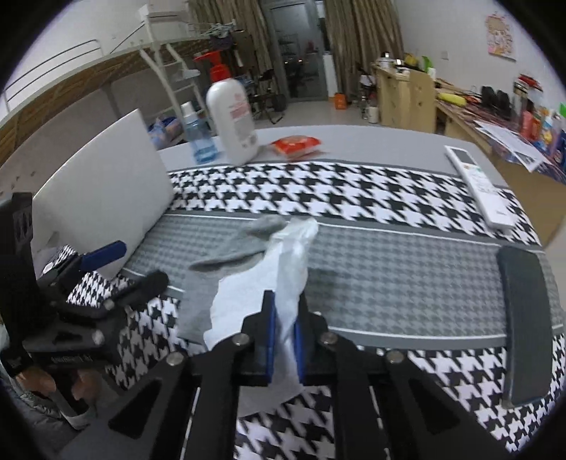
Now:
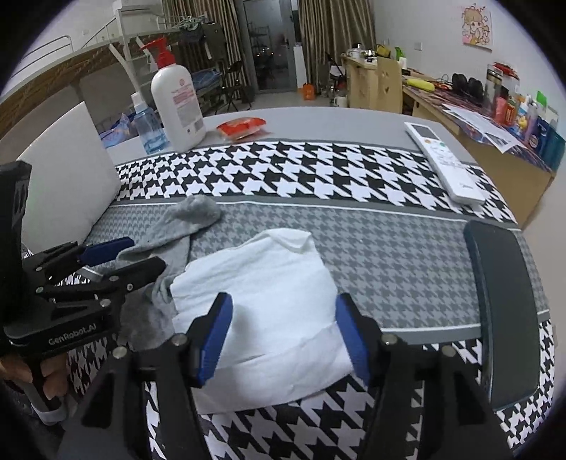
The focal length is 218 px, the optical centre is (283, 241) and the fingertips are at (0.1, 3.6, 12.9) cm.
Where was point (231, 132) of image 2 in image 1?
[288, 150]
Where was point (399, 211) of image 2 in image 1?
[445, 236]
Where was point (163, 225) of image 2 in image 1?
[237, 241]
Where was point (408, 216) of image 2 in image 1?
[452, 241]
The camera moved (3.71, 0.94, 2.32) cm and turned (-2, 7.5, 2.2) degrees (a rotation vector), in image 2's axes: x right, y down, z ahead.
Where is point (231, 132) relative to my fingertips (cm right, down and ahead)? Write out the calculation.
Same point in image 1: (288, 150)
Lens distortion: too large to triangulate
Depth: about 27.6 cm
Right of the camera: about -7.5 cm
Down from the camera: about -15.5 cm
From the fingertips = (right, down, depth) - fingertips = (-7.5, -15.5, 27.6) - (0.1, 3.6, 12.9) = (-7.6, -19.1, 14.7) cm
Would closing now pinch that exact spot? no
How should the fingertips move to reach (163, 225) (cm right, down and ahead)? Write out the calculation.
Same point in image 1: (237, 241)
Lens distortion: too large to triangulate
Depth: about 17.5 cm
Right of the camera: about -10.8 cm
Down from the camera: about -1.4 cm
From the fingertips = (right, down, depth) - fingertips = (-10.8, -1.4, 17.5) - (0.1, 3.6, 12.9) = (-10.9, -5.0, 4.6) cm
Would closing now pinch that exact spot? no
